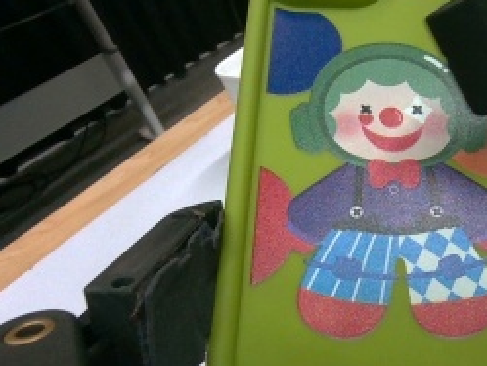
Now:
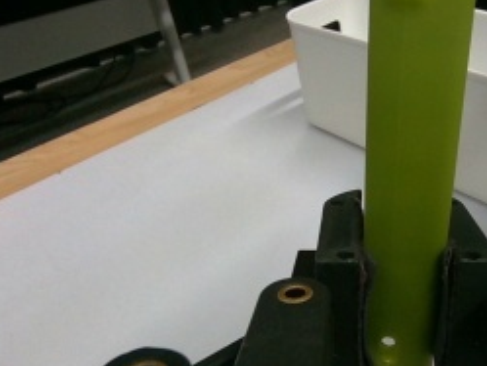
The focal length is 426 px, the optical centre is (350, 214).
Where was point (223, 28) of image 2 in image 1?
[187, 73]
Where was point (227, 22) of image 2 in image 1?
[190, 66]
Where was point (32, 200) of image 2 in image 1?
[8, 303]
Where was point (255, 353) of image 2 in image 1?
on the gripper
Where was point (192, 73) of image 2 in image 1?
[165, 124]
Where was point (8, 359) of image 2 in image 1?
out of view
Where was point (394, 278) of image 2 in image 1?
moved
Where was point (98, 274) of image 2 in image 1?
out of view
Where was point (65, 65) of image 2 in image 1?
[40, 144]
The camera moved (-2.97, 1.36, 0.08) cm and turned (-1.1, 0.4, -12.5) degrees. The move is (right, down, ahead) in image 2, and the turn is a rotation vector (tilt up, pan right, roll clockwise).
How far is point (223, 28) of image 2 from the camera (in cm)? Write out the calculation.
In image 1: (187, 73)
Lens distortion: small
With the camera's turn undone = (187, 73) rotated by (1.1, -0.4, 12.5) degrees = (218, 31)
Disparity in x = 218 − 223 = -5 px, too small to triangulate
Depth ≈ 231.3 cm
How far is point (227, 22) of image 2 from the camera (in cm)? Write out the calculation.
In image 1: (190, 66)
Lens distortion: small
With the camera's turn undone = (190, 66) rotated by (1.1, -0.4, 12.5) degrees = (223, 25)
Disparity in x = 223 − 227 = -4 px, too small to triangulate
Depth ≈ 235.9 cm
